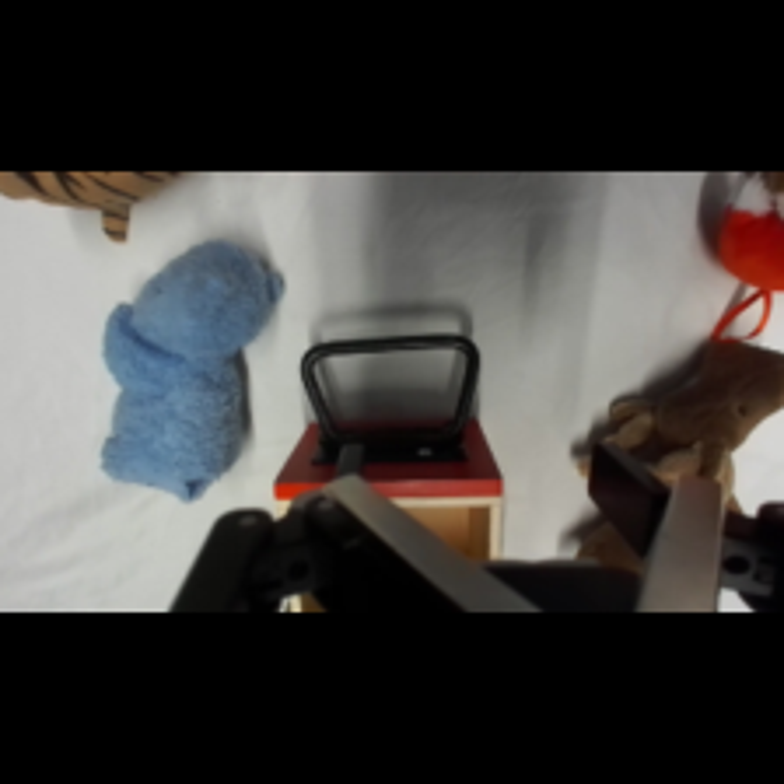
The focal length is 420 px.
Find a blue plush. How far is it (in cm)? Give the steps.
Location: (173, 355)
Edge pixels: (147, 485), (212, 242)
Size in the image = sqrt((212 - 147)^2 + (485 - 242)^2) = 252 px
Physical size ≈ 13.7 cm
Distance = focal length * physical size / size in the image = 420 * 13.7 / 252 = 22.8 cm
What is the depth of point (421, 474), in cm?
22.4
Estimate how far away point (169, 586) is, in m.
0.365
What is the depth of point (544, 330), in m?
0.267
